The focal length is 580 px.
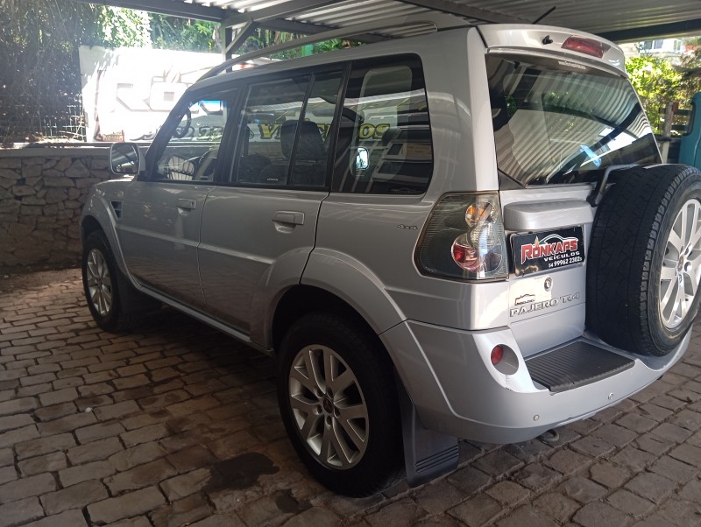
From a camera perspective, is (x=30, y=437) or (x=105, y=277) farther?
(x=105, y=277)

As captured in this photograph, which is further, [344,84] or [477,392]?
[344,84]

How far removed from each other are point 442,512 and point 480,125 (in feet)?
5.50

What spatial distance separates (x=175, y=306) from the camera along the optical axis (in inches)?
157

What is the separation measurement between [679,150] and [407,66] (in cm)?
521

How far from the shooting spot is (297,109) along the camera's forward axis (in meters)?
2.95

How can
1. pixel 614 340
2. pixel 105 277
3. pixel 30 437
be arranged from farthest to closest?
pixel 105 277, pixel 30 437, pixel 614 340

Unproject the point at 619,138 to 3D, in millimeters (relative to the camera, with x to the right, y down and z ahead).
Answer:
(1351, -628, 2896)

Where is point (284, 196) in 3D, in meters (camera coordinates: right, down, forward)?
(-0.33, -0.34, 2.89)

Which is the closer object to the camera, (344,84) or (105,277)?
(344,84)

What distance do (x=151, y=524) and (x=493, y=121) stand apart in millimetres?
2203

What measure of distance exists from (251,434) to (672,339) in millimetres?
2184

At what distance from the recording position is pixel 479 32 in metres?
2.21

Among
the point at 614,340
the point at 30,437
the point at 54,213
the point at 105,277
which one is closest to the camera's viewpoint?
the point at 614,340

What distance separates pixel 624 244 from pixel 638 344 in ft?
1.41

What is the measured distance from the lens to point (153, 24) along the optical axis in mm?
16484

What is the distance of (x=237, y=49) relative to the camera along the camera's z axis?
772 cm

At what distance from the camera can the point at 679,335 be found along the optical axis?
2609mm

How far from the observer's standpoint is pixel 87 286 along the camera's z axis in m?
5.16

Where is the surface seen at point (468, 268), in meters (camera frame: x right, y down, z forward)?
(0.42, 0.02, 2.07)

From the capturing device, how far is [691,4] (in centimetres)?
611

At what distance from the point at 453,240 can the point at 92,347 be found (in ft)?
11.8

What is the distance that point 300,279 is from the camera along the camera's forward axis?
104 inches
